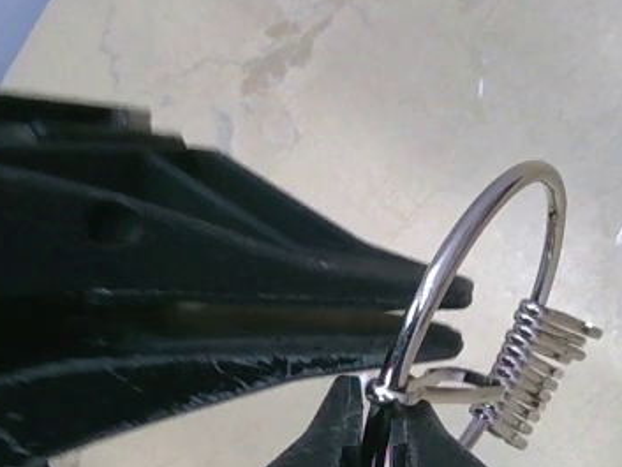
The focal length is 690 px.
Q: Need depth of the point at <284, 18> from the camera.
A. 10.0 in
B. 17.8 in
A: B
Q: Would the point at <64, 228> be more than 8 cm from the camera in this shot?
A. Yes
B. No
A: A
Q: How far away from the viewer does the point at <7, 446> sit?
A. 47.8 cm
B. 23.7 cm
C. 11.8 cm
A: C
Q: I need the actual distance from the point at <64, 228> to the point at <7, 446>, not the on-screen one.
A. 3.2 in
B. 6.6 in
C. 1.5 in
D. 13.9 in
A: C
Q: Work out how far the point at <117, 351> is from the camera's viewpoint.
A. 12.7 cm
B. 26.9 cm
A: A
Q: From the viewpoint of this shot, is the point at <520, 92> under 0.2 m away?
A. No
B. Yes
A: A
